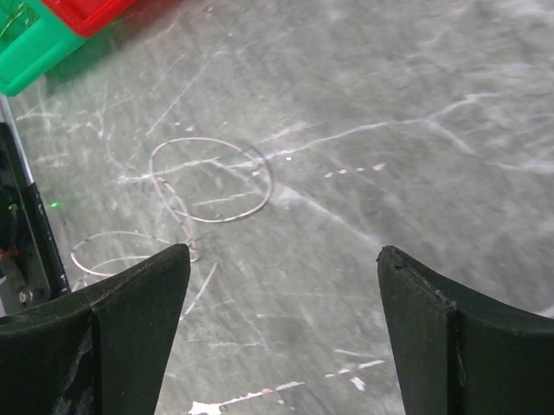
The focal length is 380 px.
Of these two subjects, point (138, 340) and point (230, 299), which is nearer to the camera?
point (138, 340)

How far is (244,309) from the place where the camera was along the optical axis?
26.4cm

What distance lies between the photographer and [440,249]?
19.2 centimetres

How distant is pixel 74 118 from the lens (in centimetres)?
35.3

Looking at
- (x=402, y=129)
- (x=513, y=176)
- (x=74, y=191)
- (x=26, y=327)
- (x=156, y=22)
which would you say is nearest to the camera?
(x=26, y=327)

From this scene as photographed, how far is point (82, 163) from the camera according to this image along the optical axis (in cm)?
35.1

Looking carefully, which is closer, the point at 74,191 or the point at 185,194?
the point at 185,194

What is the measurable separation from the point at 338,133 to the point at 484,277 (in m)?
0.110

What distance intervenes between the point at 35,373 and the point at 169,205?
0.237m

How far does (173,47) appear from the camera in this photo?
282 millimetres

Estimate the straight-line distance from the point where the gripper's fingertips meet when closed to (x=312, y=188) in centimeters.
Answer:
8.7

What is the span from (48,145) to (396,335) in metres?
0.384

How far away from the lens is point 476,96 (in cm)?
17.8

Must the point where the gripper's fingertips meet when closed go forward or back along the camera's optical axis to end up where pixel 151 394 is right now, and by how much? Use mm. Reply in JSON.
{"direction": "back", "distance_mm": 38}

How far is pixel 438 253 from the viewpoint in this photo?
193 mm

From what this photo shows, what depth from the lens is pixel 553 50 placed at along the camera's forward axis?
16.0 centimetres

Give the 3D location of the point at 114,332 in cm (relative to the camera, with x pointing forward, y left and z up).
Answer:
(9.0, 3.8, -2.9)

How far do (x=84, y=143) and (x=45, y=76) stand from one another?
0.090 metres

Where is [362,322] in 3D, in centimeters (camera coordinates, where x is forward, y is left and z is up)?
(21.8, -5.0, -6.8)

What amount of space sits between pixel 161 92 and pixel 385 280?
0.768 ft

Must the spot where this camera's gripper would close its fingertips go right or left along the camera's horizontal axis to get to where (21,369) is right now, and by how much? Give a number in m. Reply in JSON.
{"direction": "left", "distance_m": 0.043}

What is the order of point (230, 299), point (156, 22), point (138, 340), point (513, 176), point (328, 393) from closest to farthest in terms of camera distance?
point (138, 340) → point (513, 176) → point (328, 393) → point (230, 299) → point (156, 22)

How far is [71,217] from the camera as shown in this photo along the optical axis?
36.7 cm

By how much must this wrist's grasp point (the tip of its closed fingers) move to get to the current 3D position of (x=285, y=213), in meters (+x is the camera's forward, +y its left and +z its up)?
(0.091, -0.003, 0.014)

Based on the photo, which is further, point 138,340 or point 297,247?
point 297,247

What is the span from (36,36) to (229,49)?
162mm

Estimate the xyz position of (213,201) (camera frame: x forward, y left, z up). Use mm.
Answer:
(272, 45, 5)
